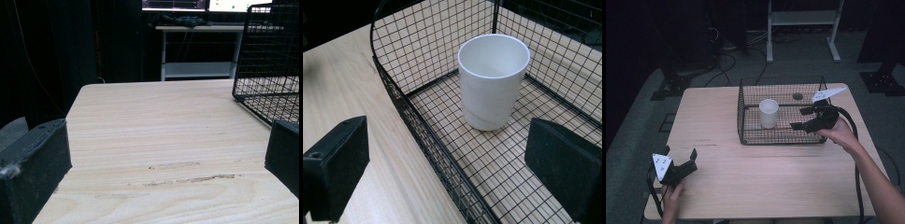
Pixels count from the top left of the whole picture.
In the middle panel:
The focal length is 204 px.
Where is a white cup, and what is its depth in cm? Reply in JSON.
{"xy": [493, 79], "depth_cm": 19.0}
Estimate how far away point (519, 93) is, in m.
0.311
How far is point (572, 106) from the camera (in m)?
0.281
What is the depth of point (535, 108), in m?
0.291
